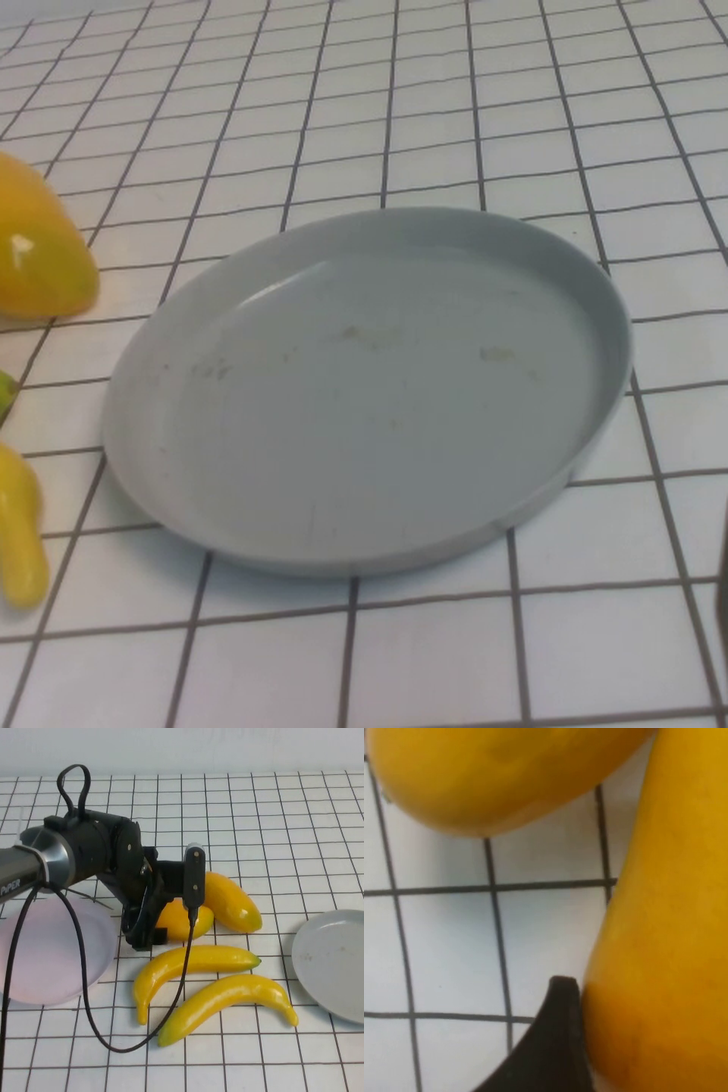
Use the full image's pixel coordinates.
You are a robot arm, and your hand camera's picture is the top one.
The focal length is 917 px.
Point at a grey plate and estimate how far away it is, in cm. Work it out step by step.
Location: (365, 379)
Opposite edges: (108, 459), (630, 329)
Size in pixels = sqrt((630 - 108)^2 + (459 - 329)^2) = 538 px
Real size: about 19.8 cm
Depth = focal length * real size / size in pixels = 917 * 19.8 / 538 = 33.7 cm
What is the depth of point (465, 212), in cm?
42.5
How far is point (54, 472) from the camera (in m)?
0.36
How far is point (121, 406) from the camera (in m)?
0.35
